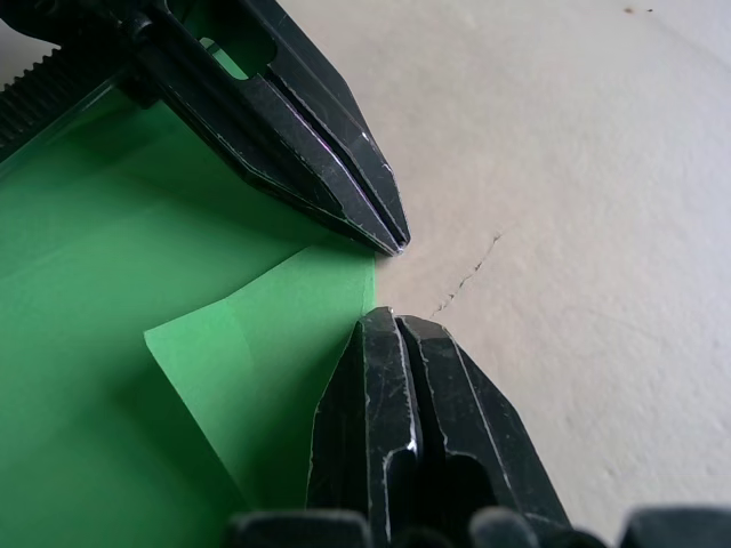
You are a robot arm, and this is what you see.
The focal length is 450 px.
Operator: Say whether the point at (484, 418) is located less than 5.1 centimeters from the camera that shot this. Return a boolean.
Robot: False
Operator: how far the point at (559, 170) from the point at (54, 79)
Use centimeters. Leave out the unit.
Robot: 13.5
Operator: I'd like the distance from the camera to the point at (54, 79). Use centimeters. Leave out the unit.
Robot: 10.1
